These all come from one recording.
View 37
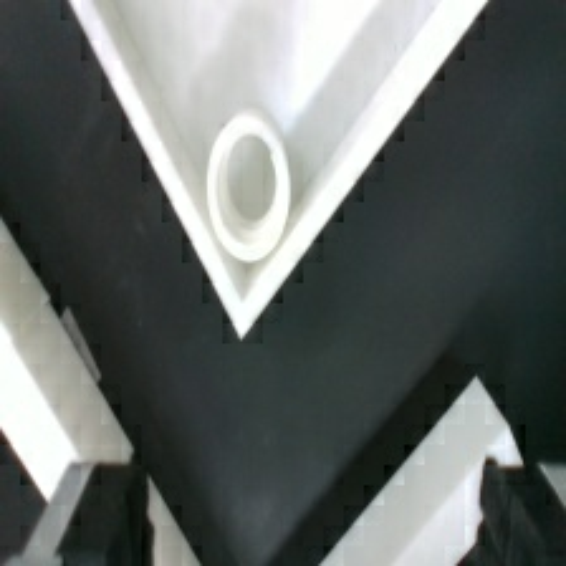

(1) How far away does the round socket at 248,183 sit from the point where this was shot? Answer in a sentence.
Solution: The camera sees the round socket at 248,183 at a depth of 7.0 inches.
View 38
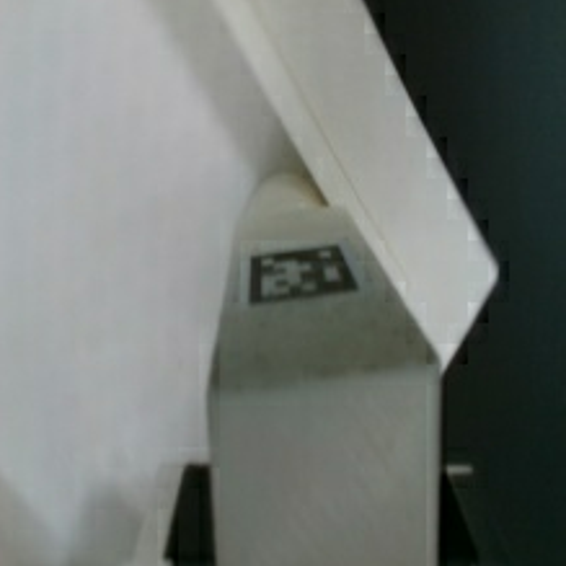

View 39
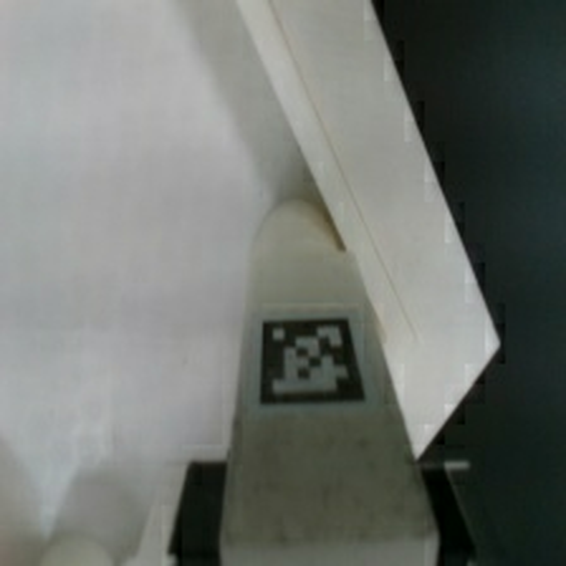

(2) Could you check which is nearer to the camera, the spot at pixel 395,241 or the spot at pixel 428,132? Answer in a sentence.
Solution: From the camera's viewpoint, the closer of the spot at pixel 395,241 and the spot at pixel 428,132 is the spot at pixel 395,241.
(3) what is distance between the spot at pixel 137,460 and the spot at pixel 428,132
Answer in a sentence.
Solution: Measured point to point, the spot at pixel 137,460 and the spot at pixel 428,132 are 5.0 inches apart.
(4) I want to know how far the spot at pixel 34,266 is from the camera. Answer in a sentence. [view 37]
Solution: Along the camera's viewing axis, the spot at pixel 34,266 is 7.2 inches out.
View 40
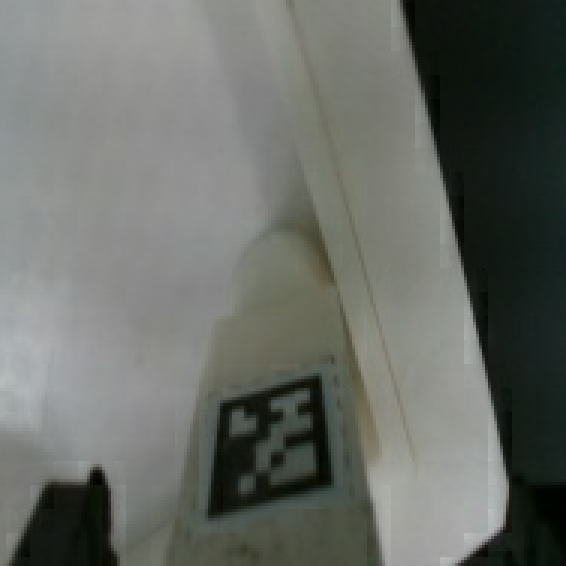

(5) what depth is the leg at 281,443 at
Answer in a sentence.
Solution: The leg at 281,443 is at a depth of 3.2 inches.
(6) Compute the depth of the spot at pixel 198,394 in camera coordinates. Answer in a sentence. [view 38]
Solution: The camera's distance to the spot at pixel 198,394 comes out to 5.9 inches.
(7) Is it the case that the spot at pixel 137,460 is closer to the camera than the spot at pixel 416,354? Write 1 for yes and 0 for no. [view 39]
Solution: 0
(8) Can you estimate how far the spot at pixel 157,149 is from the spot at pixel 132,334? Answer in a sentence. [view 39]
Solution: The distance from the spot at pixel 132,334 to the spot at pixel 157,149 is 1.6 inches.
